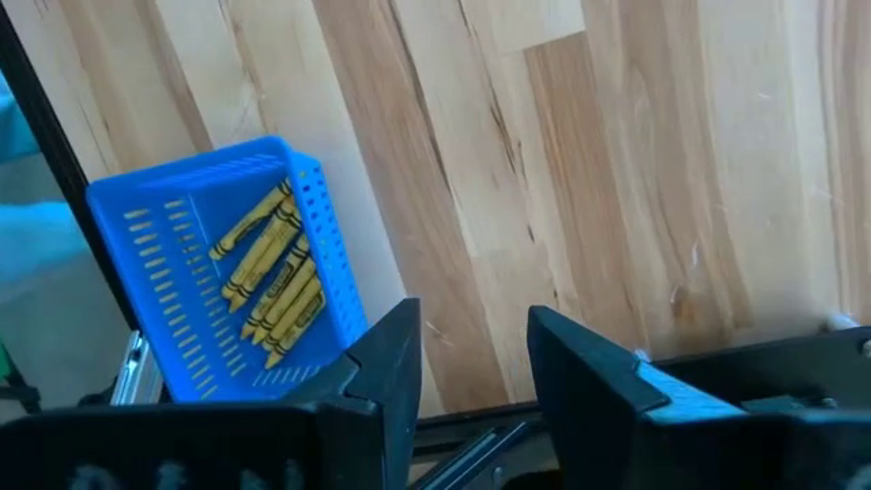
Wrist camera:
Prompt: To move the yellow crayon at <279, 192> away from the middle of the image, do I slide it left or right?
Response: left

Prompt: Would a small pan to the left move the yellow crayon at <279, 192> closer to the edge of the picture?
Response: no

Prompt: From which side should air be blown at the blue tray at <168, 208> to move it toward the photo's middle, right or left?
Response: left

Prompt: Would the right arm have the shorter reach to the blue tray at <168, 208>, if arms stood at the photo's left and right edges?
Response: no

